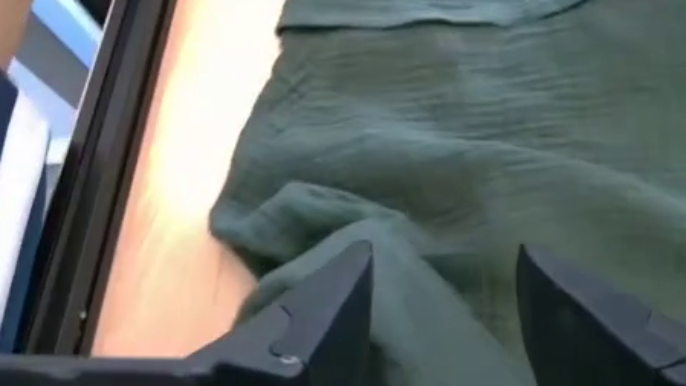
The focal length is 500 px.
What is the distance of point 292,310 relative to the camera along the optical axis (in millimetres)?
73

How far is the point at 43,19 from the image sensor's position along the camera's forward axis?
0.282 meters

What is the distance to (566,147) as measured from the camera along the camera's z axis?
0.689ft

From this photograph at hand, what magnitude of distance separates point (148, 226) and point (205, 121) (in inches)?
2.18

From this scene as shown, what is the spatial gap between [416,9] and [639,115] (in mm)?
121

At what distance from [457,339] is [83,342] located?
139 millimetres

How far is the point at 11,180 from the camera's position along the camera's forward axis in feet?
0.613

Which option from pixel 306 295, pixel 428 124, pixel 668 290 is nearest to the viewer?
pixel 306 295

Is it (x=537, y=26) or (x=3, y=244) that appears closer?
(x=3, y=244)

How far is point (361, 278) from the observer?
0.284 feet

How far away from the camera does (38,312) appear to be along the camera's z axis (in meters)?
0.191

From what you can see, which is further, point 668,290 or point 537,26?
point 537,26

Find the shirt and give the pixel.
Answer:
(398, 283)

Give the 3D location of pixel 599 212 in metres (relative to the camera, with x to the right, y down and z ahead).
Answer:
(0.103, 0.008, 0.189)

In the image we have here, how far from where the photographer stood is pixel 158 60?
253mm

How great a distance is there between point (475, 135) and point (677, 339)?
163 mm

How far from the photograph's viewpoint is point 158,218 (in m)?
0.220

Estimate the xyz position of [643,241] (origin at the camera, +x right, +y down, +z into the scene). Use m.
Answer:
(0.118, 0.019, 0.184)
